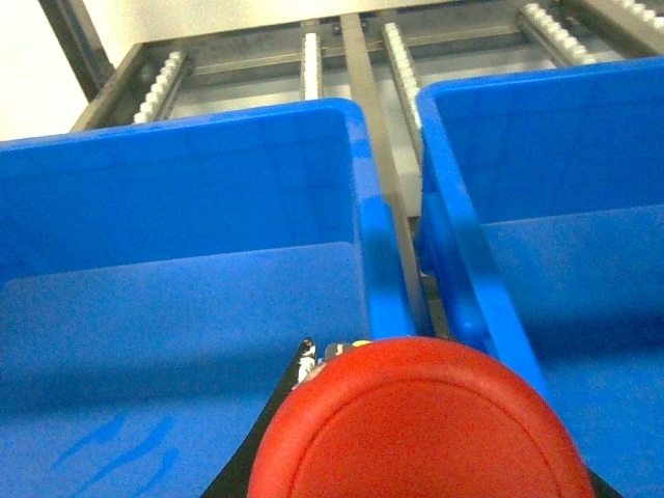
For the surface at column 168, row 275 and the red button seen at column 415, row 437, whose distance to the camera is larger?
the surface at column 168, row 275
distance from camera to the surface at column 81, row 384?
37.2 centimetres
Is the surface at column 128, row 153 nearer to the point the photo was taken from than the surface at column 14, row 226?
yes
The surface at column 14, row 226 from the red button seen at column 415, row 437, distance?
47.5 centimetres
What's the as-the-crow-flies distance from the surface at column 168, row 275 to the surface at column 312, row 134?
21.9 centimetres
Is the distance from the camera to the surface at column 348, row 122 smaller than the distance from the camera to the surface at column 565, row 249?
yes
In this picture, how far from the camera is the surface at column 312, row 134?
33.9 centimetres
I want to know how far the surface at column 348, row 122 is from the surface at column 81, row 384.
32.4 centimetres
